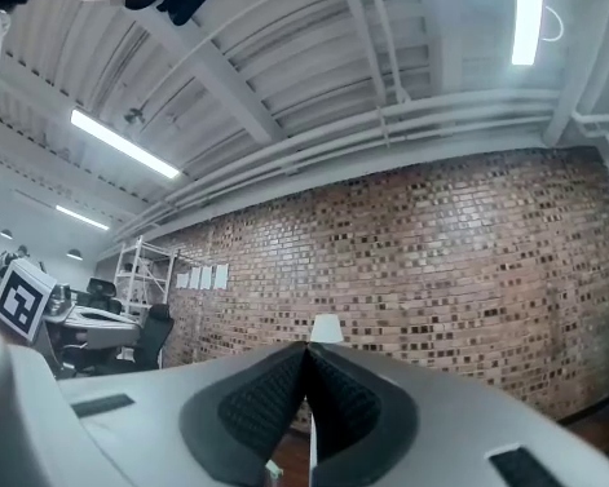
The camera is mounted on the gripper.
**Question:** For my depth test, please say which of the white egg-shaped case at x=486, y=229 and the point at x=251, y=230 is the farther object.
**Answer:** I can't spot any white egg-shaped case.

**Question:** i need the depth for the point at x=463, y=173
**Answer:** I'd estimate 1.26 meters.

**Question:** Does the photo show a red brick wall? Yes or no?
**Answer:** yes

